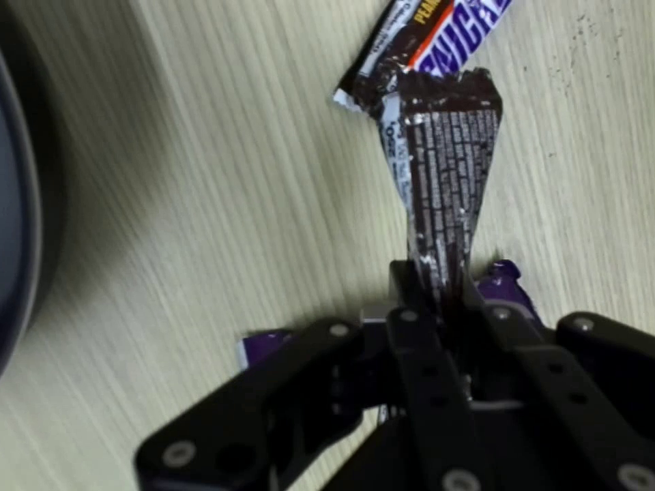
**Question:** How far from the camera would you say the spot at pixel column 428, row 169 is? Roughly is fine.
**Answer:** It's 13 cm away.

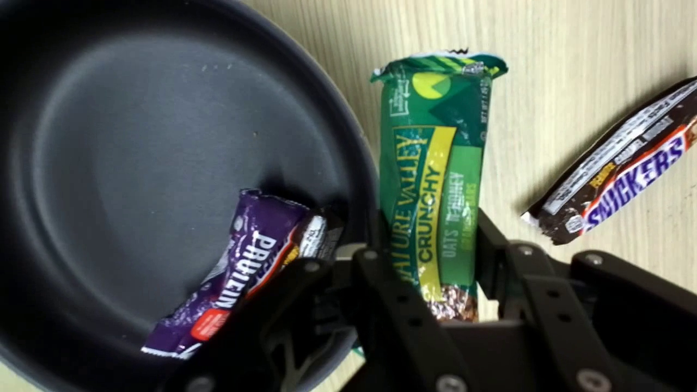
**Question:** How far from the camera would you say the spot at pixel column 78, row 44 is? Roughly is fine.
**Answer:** It's 25 cm away.

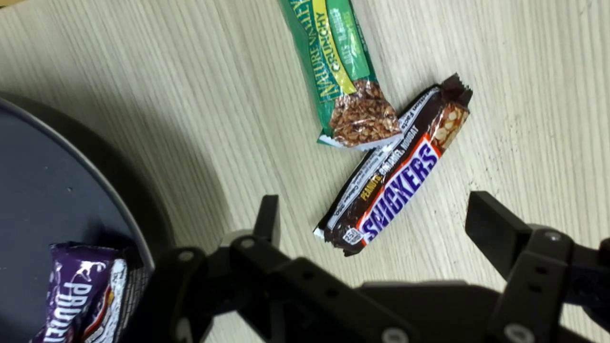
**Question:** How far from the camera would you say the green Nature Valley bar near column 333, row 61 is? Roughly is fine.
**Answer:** It's 21 cm away.

